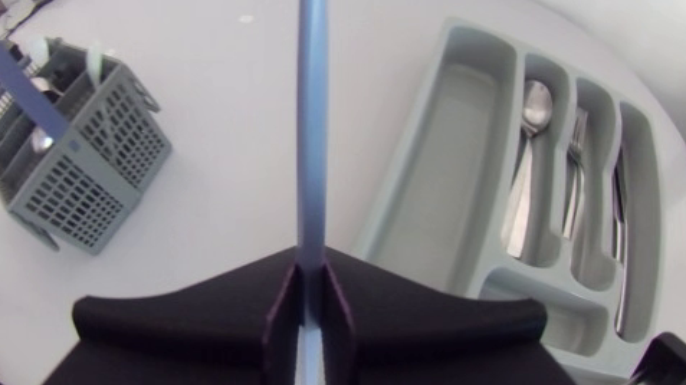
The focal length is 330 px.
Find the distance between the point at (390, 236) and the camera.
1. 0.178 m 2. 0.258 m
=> 2. 0.258 m
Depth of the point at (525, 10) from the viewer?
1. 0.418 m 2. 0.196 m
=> 1. 0.418 m
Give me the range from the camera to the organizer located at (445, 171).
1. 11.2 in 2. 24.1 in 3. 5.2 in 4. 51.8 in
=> 1. 11.2 in
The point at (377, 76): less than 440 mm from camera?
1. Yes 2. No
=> 1. Yes
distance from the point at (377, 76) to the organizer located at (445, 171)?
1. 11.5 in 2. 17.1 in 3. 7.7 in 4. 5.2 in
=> 4. 5.2 in
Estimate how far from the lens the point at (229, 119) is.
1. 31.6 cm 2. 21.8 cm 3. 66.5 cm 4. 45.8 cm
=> 1. 31.6 cm
